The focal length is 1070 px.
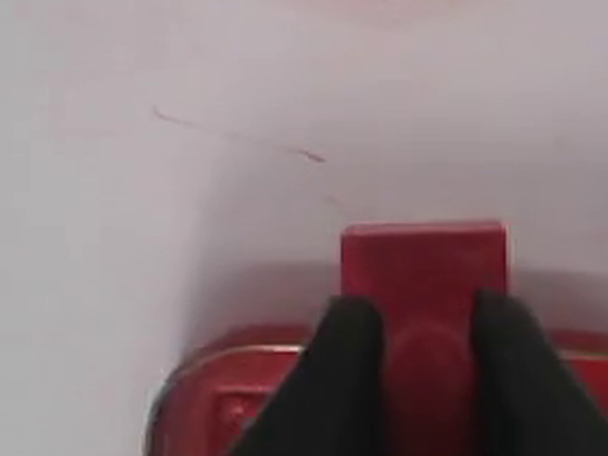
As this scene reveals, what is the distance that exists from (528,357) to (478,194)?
177 mm

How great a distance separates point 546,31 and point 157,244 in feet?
0.375

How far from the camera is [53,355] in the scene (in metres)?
0.290

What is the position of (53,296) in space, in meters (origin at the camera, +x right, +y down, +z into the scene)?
(-0.064, 0.017, 0.288)

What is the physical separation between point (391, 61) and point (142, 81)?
64 mm

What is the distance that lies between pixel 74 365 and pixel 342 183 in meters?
0.083

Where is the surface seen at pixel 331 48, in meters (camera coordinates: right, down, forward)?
(0.007, -0.046, 0.272)

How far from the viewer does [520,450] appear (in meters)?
0.086

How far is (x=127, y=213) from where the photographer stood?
11.15 inches

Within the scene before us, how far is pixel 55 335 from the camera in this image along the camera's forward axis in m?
0.290

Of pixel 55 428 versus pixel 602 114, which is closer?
pixel 602 114

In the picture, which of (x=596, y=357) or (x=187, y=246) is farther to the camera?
(x=187, y=246)

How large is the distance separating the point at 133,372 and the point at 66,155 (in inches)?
2.30

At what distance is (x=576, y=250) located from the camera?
27.3 cm

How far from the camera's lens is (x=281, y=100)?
0.902ft

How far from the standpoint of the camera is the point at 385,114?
10.75 inches

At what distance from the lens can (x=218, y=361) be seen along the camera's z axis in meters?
0.267

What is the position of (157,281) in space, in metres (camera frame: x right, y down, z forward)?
(-0.037, 0.013, 0.285)

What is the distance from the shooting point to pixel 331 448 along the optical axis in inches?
3.45

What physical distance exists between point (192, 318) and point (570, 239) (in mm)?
99
